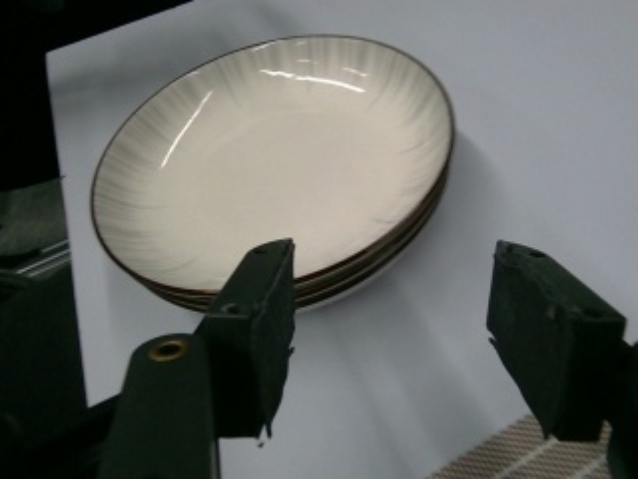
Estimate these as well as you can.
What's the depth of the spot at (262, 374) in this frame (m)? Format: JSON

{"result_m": 0.073}

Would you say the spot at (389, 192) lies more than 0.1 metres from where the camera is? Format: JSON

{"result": true}

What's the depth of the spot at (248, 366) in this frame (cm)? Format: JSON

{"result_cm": 7.1}

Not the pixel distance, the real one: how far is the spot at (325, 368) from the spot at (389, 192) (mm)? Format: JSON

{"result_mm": 91}

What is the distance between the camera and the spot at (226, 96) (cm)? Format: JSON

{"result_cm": 27.7}

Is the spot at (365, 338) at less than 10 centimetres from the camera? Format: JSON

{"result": false}

